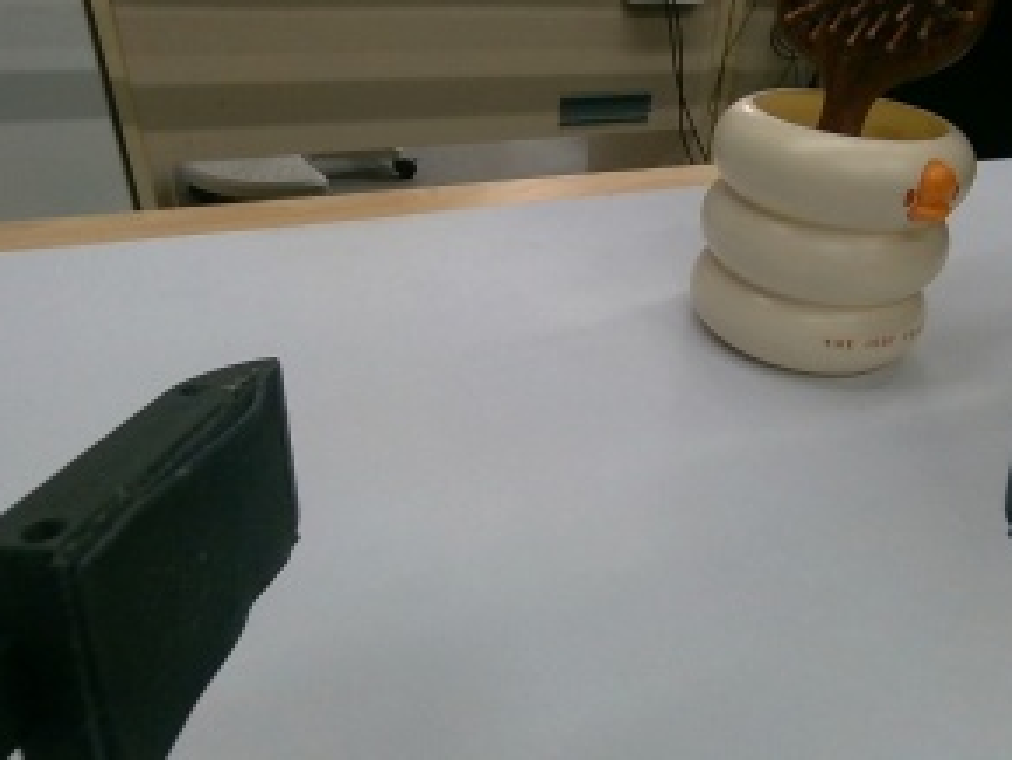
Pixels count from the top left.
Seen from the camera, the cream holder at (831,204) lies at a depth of 27.8 cm.
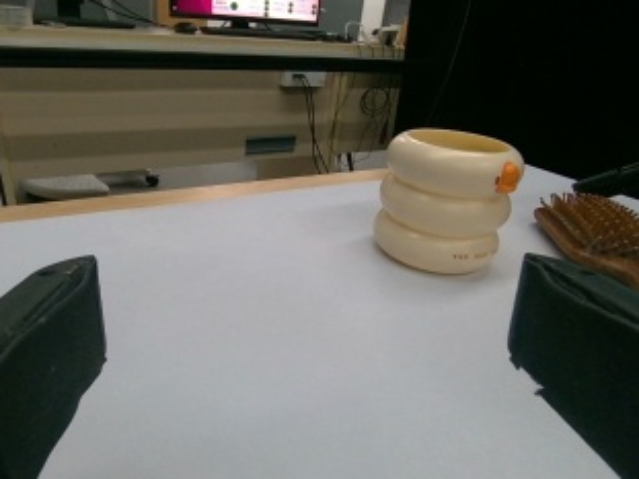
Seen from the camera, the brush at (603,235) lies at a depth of 38.2 cm.
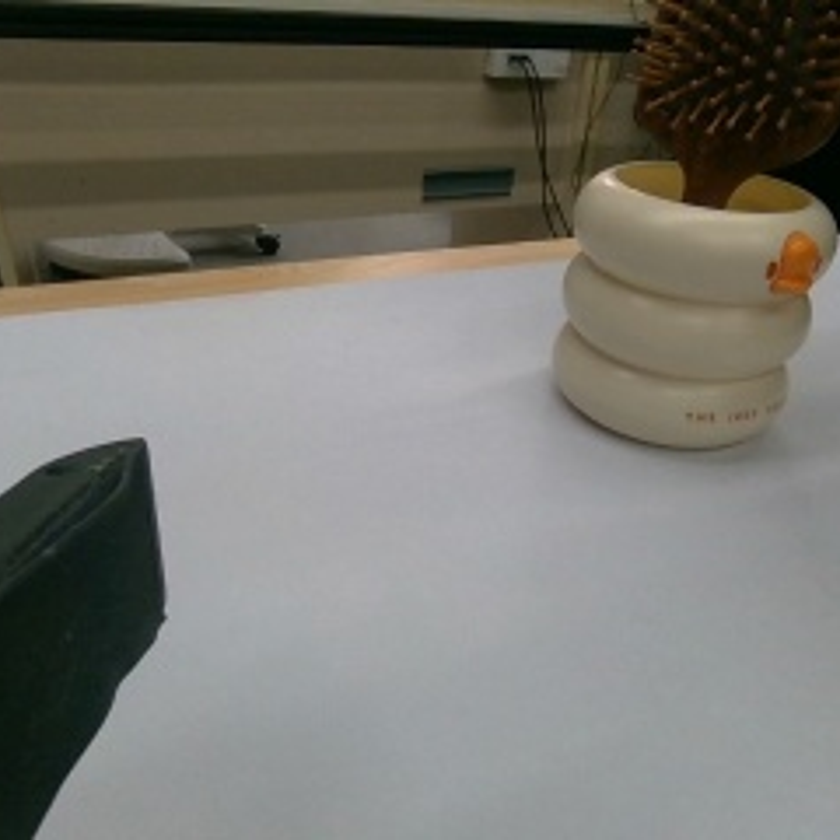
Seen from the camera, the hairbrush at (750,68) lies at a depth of 27.8 cm.
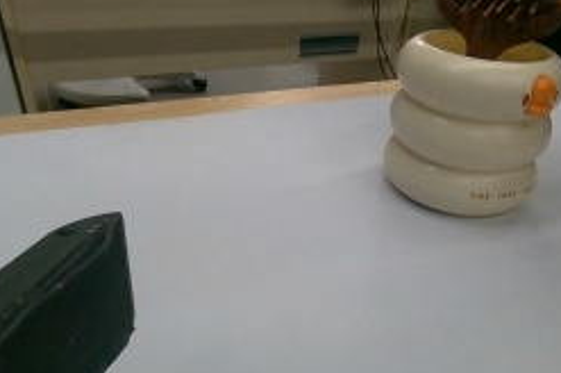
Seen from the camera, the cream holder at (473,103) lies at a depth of 27.5 cm.
